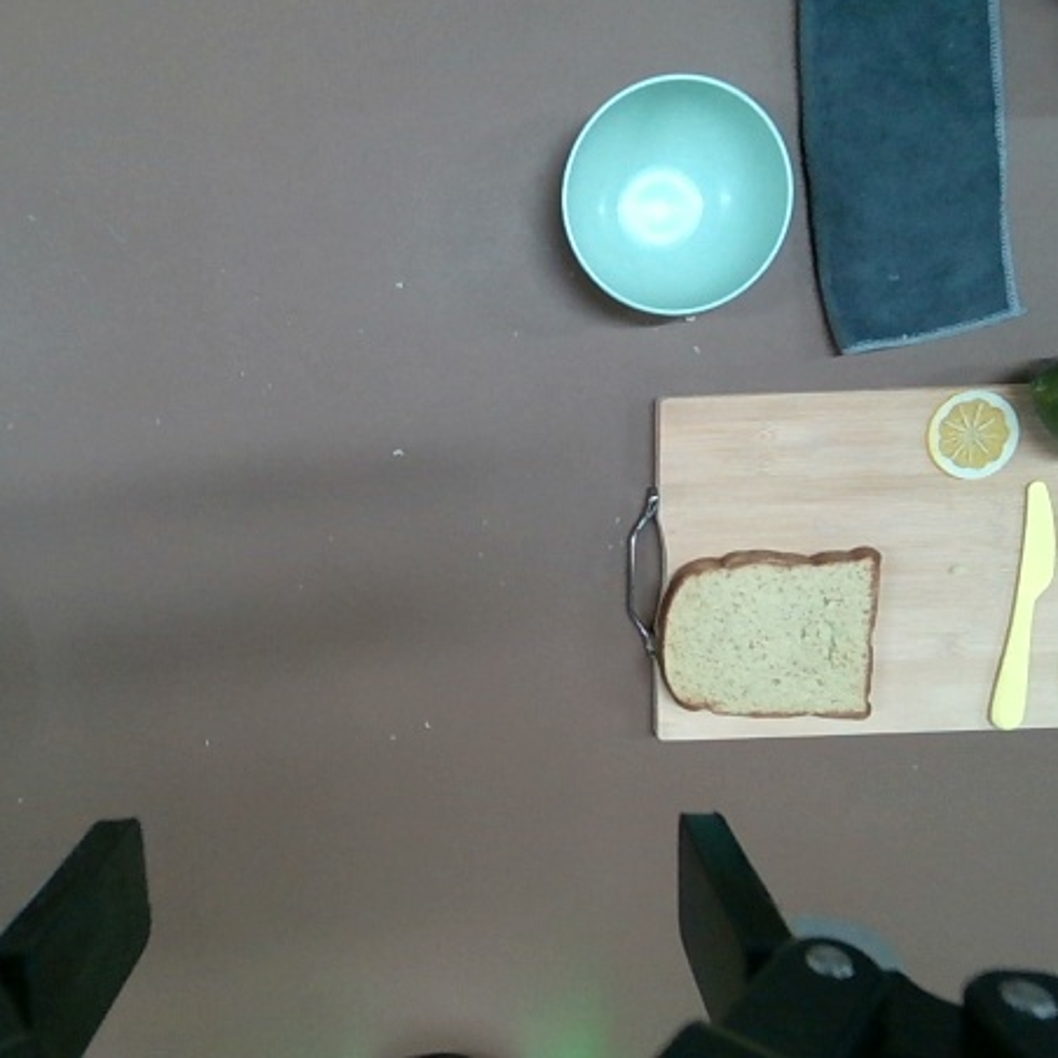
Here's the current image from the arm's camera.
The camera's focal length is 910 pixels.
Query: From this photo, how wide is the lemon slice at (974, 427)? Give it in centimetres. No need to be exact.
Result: I'd estimate 6 centimetres.
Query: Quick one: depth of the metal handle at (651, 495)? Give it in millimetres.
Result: The metal handle at (651, 495) sits about 602 millimetres away.
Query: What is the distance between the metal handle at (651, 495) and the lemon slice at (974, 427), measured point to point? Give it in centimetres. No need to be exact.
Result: Best guess: 21 centimetres.
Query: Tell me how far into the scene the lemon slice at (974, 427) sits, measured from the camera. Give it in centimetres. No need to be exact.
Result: About 59 centimetres.
